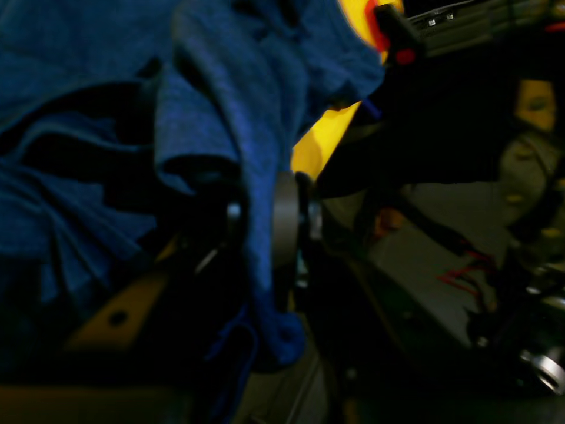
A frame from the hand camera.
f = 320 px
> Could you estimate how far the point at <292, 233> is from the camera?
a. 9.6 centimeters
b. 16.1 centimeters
a
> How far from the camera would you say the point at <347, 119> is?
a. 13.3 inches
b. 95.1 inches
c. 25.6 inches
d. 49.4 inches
a
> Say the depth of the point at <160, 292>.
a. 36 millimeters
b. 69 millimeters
b
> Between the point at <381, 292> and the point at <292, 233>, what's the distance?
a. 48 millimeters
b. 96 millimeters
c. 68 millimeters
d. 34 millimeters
d
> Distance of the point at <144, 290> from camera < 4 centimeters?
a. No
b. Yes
a
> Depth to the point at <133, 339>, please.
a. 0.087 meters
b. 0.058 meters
b
